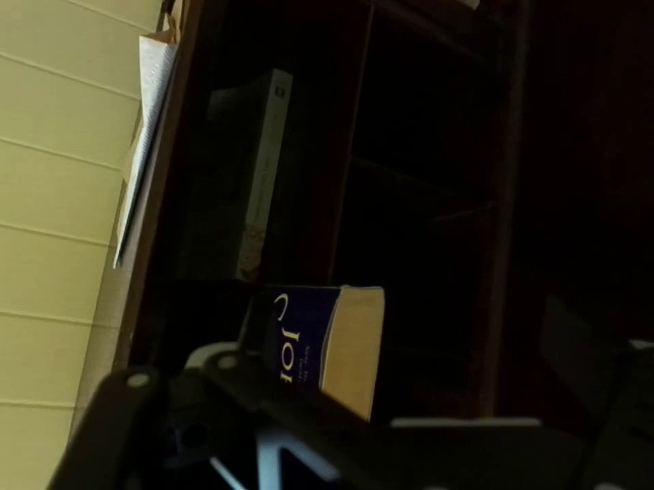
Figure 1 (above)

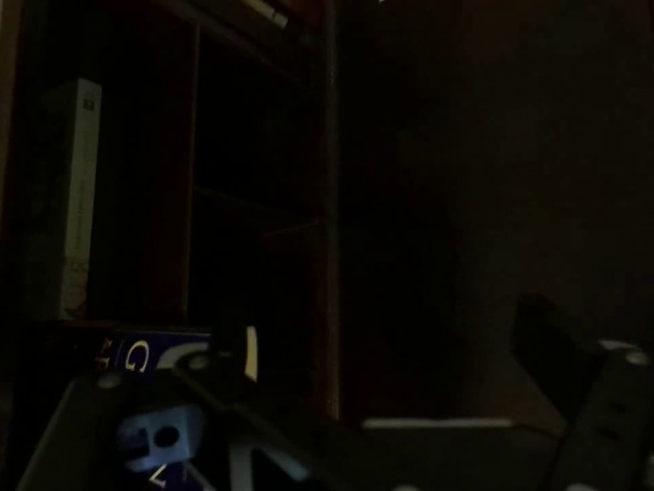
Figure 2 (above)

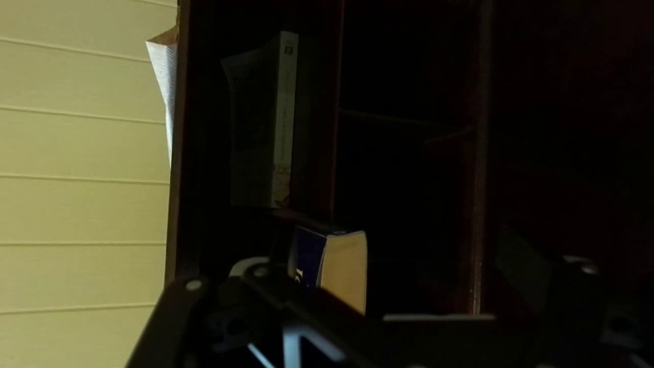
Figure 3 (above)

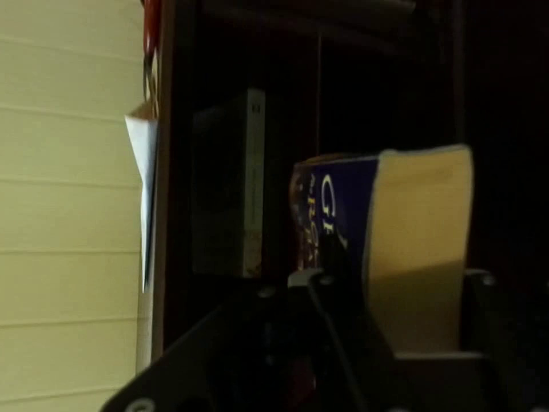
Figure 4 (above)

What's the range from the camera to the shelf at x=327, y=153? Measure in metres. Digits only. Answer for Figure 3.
0.314
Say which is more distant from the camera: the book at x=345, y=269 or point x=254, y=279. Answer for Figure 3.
book at x=345, y=269
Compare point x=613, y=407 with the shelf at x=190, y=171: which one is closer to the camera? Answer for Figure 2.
point x=613, y=407
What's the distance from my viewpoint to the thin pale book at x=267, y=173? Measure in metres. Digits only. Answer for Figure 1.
0.451
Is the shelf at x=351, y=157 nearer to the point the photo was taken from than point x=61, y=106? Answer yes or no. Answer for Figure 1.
yes
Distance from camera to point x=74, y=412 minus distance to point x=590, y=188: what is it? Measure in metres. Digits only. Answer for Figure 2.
-0.211
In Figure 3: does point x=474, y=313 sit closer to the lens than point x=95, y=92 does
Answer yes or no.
yes
